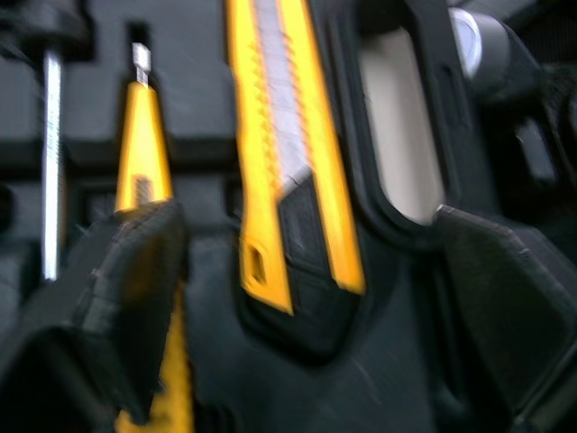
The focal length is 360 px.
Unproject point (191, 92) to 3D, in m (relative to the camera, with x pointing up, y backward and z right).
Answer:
(0.038, -0.112, -0.030)

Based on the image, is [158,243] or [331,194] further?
[331,194]

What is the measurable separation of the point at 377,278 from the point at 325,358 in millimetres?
28

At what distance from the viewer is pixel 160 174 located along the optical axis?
105 mm

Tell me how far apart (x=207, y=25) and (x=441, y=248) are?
105mm

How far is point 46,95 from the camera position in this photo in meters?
0.10

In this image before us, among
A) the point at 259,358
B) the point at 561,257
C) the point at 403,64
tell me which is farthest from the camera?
the point at 403,64

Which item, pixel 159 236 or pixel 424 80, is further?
pixel 424 80

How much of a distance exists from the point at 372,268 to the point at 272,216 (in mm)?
34

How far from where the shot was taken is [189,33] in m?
0.12

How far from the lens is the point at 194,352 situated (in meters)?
0.10

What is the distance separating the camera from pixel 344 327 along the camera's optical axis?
10.1cm

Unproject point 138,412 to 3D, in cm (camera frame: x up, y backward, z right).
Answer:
(-3.8, -6.7, -2.8)

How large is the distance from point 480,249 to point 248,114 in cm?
7.6

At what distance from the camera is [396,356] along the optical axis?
0.10 m

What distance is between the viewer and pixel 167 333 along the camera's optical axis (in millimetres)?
84

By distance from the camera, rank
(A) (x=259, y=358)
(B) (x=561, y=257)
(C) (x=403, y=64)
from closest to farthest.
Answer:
1. (B) (x=561, y=257)
2. (A) (x=259, y=358)
3. (C) (x=403, y=64)

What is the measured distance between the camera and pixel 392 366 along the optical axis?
0.10m

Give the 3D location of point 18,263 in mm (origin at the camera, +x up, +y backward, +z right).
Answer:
(-13, -92, -70)

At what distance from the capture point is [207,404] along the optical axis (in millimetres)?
93

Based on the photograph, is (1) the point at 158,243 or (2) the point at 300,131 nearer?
(1) the point at 158,243

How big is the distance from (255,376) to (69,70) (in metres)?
0.11

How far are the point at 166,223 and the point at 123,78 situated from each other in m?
0.06
